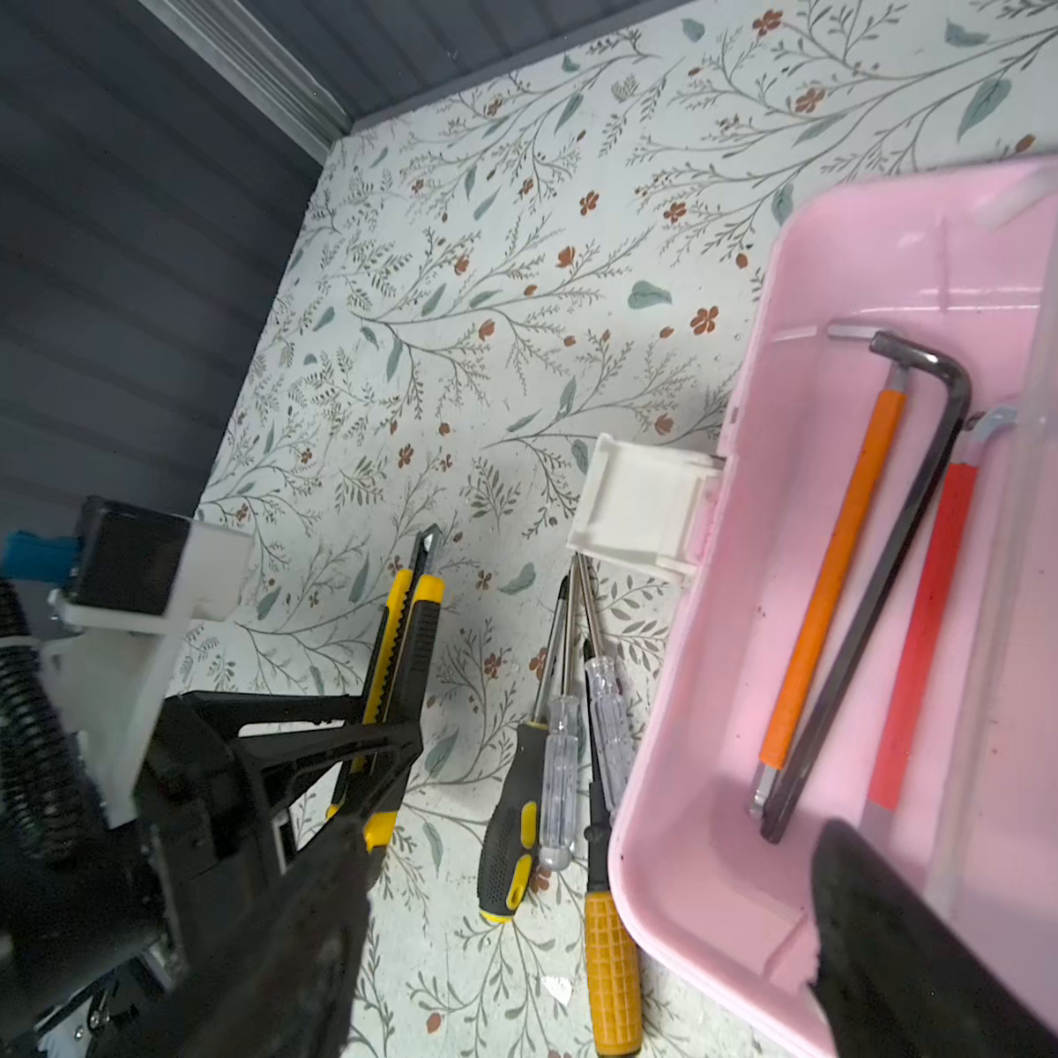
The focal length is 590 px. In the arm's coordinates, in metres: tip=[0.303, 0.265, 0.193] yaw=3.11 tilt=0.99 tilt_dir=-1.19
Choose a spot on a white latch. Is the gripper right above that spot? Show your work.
White latch: pixel (648, 497)
Where the gripper would land: (819, 812)
Gap right in the image ≈ -0.037 m
Gap up in the image ≈ 0.111 m
Image right, in the arm's axes = (cos(yaw), sin(yaw)) = (cos(3.11), sin(3.11)) = (-1.000, 0.032)
Image up, in the arm's axes = (-sin(yaw), cos(yaw)) = (-0.032, -1.000)
Move = gap right × image right + gap up × image up = -0.037 × (-1.000, 0.032) + 0.111 × (-0.032, -1.000) = (0.033, -0.112) m
New position = tip + move = (0.303, 0.265) + (0.033, -0.112) = (0.336, 0.153) m
Distance to move = √(0.033² + (-0.112)²) = 0.117 m
Lined up (within 0.02 m)? 0.117 ≥ 0.02, so no
